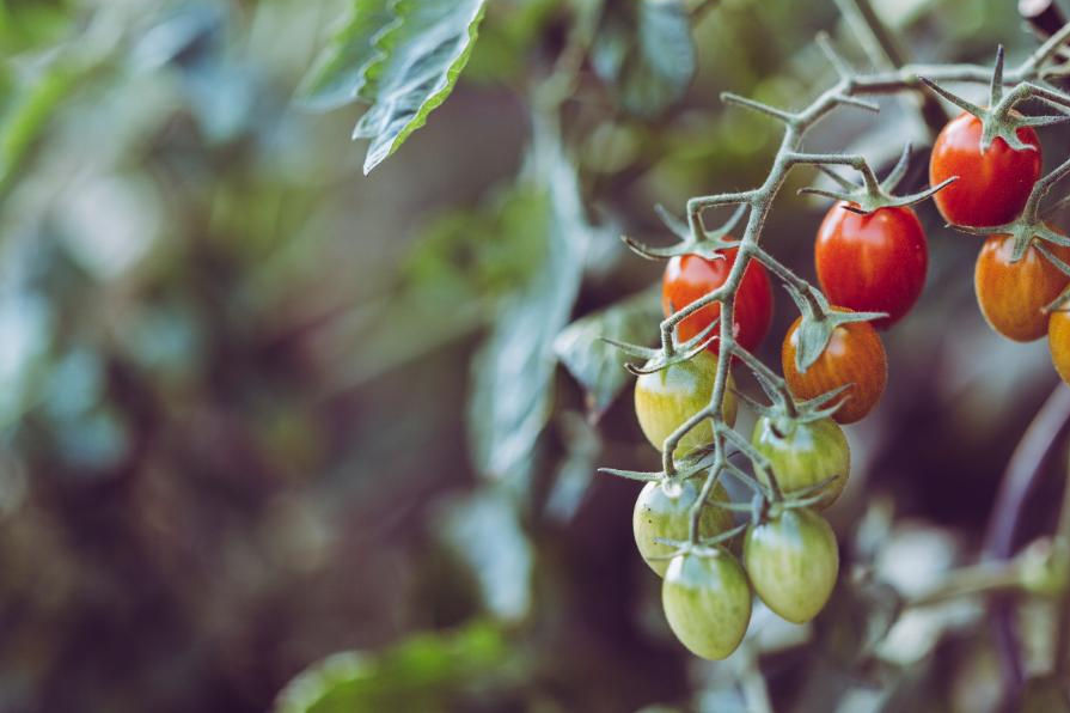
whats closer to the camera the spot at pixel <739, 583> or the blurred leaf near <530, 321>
the spot at pixel <739, 583>
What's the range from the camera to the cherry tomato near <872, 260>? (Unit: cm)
around 40.5 cm
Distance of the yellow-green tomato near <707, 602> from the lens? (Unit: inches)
around 15.1 in
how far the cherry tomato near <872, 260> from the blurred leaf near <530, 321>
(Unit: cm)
around 16.7 cm
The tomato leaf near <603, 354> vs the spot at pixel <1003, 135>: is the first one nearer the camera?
no
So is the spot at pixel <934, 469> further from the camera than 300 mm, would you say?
yes
